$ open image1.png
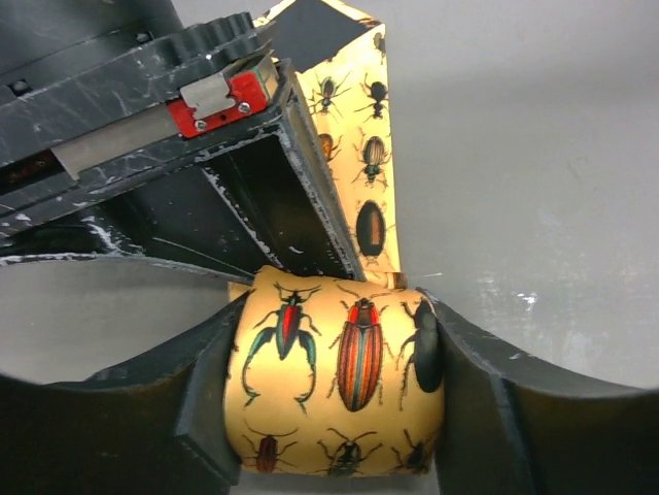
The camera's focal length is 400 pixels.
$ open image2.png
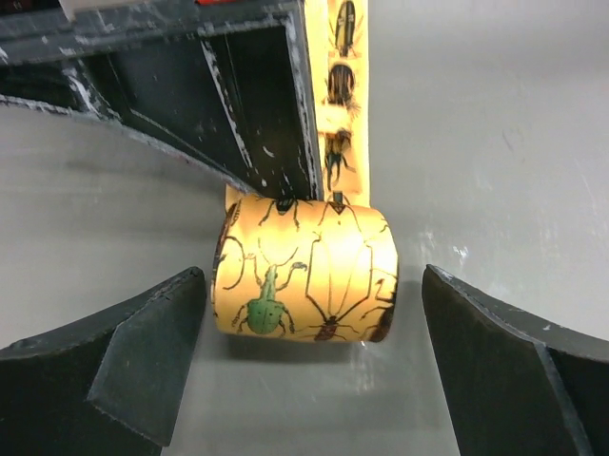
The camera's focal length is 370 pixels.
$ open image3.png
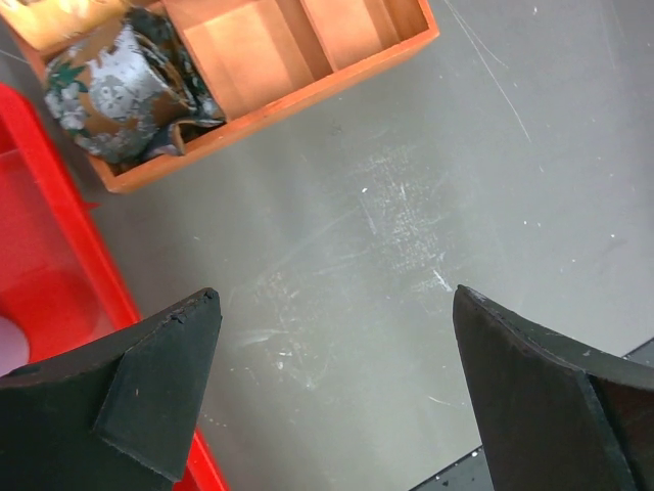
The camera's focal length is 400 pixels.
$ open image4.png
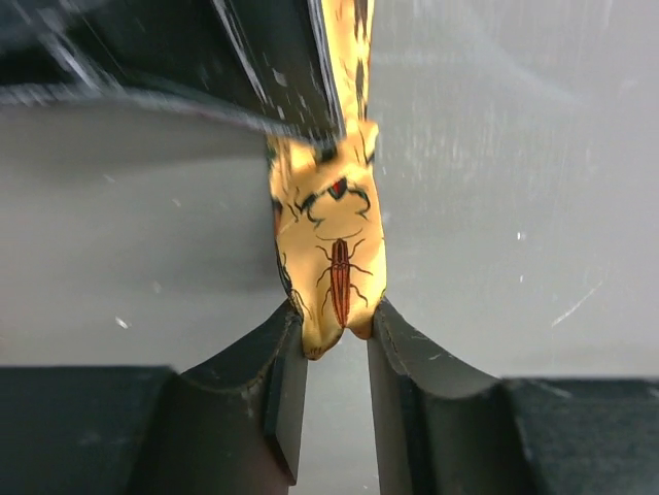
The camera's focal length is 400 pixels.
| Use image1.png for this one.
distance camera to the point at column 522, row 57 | 19.4 cm. |
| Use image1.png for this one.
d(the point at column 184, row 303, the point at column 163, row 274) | 1.7 cm. |
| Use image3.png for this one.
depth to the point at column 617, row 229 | 42.0 cm. |
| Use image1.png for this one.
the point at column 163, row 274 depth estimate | 17.2 cm. |
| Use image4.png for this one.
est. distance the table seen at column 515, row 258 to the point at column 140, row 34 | 17.2 cm. |
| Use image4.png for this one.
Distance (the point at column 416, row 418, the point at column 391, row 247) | 13.5 cm. |
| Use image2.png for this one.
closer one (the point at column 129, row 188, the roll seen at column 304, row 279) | The roll seen at column 304, row 279. |
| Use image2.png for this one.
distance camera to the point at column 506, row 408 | 8.4 cm. |
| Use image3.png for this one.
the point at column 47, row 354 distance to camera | 29.4 cm. |
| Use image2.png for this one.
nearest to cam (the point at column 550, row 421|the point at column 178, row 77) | The point at column 550, row 421. |
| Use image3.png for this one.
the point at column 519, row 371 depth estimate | 9.5 cm. |
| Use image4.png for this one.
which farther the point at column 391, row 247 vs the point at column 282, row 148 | The point at column 391, row 247. |
